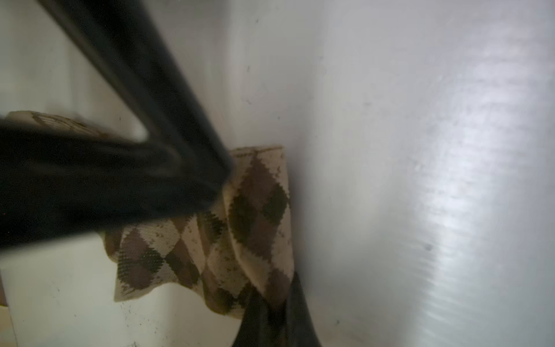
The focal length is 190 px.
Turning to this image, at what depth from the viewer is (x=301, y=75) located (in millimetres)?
81

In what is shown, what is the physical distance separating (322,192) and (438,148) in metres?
0.044

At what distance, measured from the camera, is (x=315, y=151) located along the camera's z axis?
0.084 m

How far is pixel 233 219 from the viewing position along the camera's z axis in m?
0.071

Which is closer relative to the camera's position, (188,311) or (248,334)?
(248,334)

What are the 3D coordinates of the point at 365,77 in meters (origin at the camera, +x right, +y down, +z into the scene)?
(0.033, -0.033, 0.071)

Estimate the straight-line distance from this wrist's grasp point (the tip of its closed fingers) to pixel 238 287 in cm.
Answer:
1.9

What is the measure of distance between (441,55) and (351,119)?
32 mm

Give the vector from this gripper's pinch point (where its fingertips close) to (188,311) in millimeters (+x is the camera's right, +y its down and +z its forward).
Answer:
(-65, 44, 47)

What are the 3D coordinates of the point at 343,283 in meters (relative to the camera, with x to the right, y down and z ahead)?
(0.030, 0.047, 0.089)

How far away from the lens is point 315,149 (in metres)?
0.084

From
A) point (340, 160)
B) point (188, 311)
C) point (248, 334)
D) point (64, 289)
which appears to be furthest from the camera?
point (64, 289)

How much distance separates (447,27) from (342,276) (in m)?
0.094

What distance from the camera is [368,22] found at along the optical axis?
0.068m

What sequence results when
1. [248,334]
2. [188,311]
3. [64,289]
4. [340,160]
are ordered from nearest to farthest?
[248,334] → [340,160] → [188,311] → [64,289]

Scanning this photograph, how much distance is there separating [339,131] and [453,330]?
0.272 ft

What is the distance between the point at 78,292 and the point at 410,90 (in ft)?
1.178

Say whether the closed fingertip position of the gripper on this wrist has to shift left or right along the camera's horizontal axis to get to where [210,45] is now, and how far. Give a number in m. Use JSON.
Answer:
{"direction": "left", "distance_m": 0.033}

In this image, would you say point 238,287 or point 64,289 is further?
point 64,289

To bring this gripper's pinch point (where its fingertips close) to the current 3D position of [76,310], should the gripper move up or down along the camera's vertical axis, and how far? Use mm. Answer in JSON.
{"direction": "down", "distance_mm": 108}

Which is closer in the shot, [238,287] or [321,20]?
[321,20]

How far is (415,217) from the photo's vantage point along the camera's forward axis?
0.237 ft

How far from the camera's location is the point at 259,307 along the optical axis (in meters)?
0.070

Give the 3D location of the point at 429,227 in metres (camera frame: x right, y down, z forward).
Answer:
(0.056, 0.019, 0.071)

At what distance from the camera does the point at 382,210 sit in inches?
3.02

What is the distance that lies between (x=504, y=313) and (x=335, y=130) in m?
0.083

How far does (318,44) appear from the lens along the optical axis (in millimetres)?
76
